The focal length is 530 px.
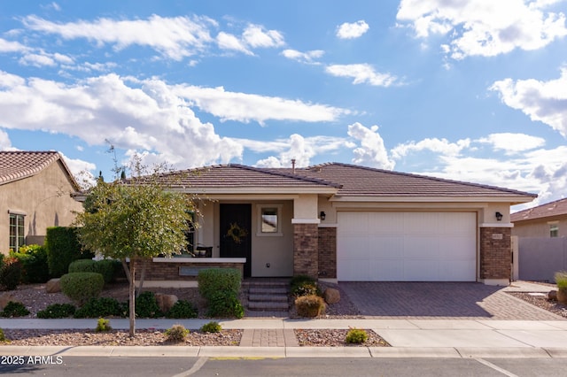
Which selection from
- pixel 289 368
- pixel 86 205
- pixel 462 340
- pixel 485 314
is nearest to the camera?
pixel 289 368

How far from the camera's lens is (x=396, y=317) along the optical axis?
40.7 ft

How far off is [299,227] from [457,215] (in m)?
5.72

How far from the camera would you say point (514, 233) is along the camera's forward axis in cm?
2947

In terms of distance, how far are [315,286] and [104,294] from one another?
547 cm

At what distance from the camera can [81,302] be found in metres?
12.7

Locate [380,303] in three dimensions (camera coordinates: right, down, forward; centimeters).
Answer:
(252, 300, 1384)

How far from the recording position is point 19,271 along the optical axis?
1570 centimetres

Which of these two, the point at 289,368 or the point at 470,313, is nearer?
the point at 289,368

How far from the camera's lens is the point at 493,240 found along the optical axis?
16812 mm

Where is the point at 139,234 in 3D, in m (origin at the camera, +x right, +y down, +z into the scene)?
(-2.61, 0.83, 9.68)

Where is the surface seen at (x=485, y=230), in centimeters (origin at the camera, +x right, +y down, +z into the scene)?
(641, 133, 1689)

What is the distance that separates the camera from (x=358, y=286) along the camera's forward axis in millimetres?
16109

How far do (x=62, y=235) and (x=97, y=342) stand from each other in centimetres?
752

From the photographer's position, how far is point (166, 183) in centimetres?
1144

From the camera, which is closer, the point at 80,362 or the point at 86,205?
the point at 80,362

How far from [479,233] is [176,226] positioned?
422 inches

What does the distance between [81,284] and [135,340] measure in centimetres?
345

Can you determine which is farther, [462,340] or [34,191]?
[34,191]

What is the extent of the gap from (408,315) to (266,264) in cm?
553

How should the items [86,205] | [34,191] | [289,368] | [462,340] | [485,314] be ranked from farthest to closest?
1. [34,191]
2. [86,205]
3. [485,314]
4. [462,340]
5. [289,368]

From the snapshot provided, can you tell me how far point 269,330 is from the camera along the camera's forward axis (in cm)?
1095

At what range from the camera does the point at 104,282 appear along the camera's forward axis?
1340cm
